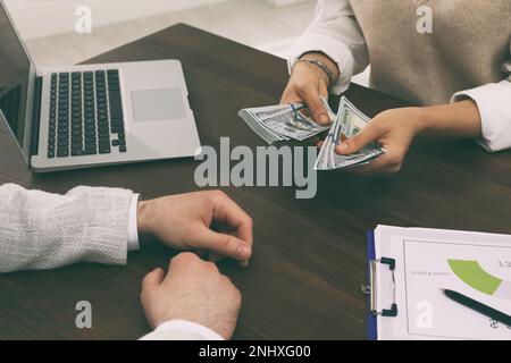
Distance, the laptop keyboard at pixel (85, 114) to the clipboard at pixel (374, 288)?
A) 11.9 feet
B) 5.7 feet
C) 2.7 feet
C

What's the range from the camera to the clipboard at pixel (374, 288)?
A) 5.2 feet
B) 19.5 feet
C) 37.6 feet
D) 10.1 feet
A

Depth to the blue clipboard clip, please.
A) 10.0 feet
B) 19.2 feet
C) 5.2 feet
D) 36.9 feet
C

